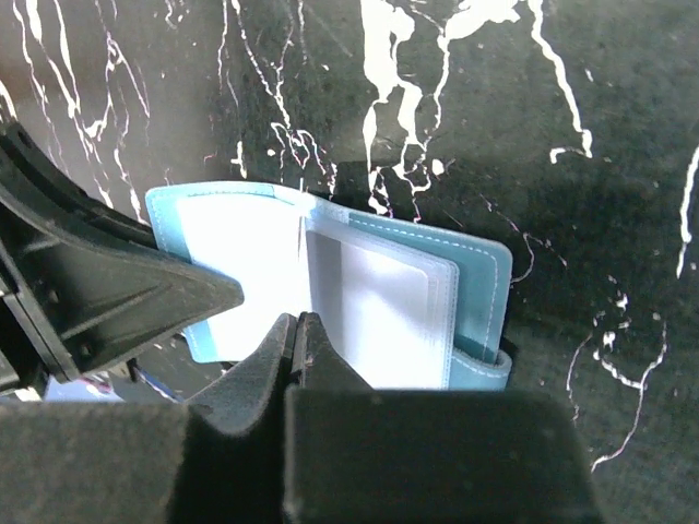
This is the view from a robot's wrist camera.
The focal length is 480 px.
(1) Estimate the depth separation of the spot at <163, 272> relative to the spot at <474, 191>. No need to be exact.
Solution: Something like 47 mm.
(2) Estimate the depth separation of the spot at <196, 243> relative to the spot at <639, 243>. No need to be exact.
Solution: Something like 73 mm.
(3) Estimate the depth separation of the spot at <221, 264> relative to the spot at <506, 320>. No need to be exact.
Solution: Something like 45 mm.
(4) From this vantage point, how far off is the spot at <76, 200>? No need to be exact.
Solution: Estimated at 194 mm.
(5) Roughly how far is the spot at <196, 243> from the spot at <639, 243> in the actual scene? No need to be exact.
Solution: I'd say 161 mm.
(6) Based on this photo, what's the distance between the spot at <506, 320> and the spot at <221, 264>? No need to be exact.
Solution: About 120 mm apart.
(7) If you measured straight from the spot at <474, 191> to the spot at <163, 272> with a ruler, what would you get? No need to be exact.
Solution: Around 129 mm, point to point.
